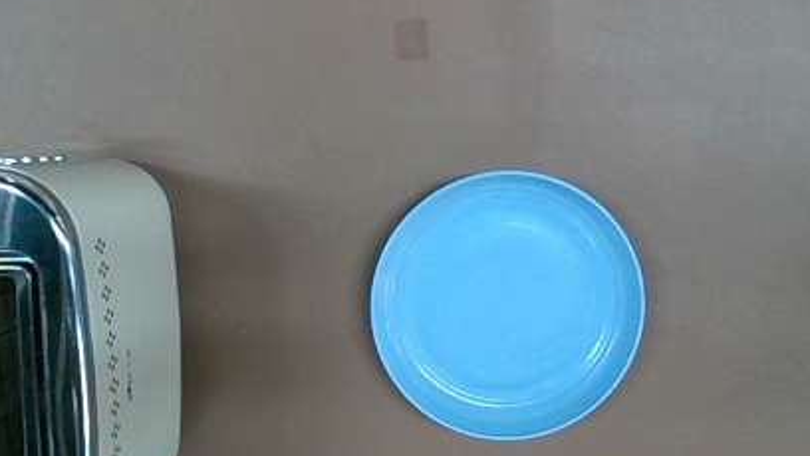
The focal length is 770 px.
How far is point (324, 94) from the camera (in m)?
0.56
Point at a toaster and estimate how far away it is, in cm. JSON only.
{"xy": [32, 264], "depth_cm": 38.8}
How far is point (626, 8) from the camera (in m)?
0.56
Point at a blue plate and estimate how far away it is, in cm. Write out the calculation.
Pixel: (509, 278)
Opposite edges: (372, 305), (644, 305)
Size in pixels = 644 - 372 = 272 px
Real size ~ 19.8 cm
Distance = focal length * real size / size in pixels = 770 * 19.8 / 272 = 56.1 cm
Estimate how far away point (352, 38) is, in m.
0.56
